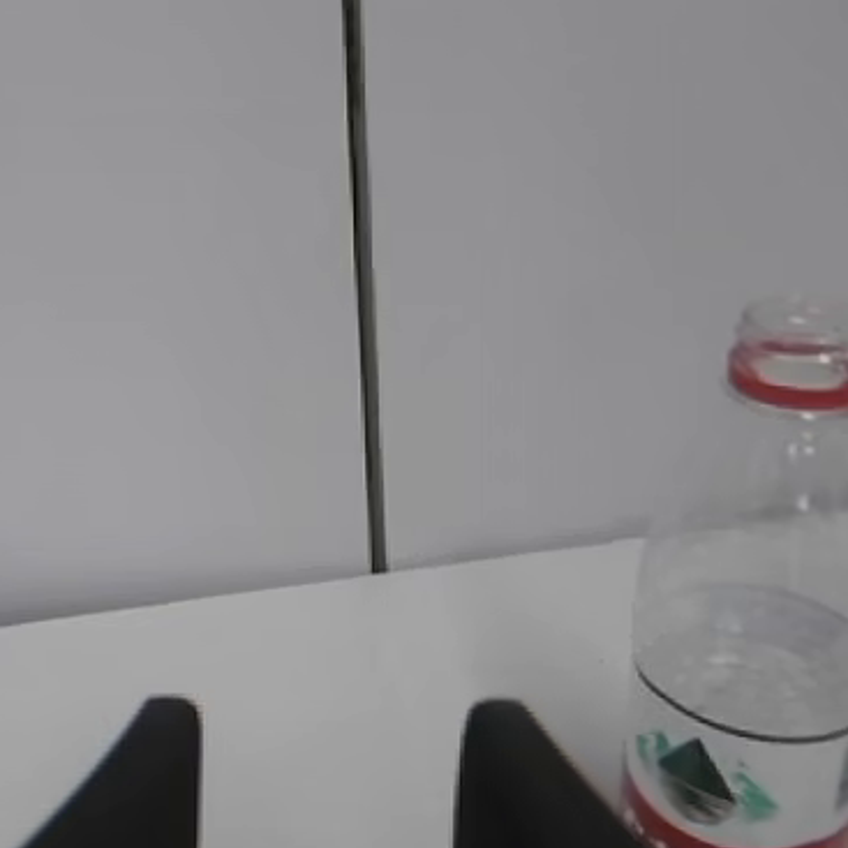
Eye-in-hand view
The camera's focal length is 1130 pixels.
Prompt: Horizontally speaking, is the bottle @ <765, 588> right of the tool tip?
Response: yes

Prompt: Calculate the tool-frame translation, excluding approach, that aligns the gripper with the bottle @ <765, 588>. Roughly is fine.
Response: right 10 cm and down 5 cm

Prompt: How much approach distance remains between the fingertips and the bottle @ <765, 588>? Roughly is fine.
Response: 14 cm

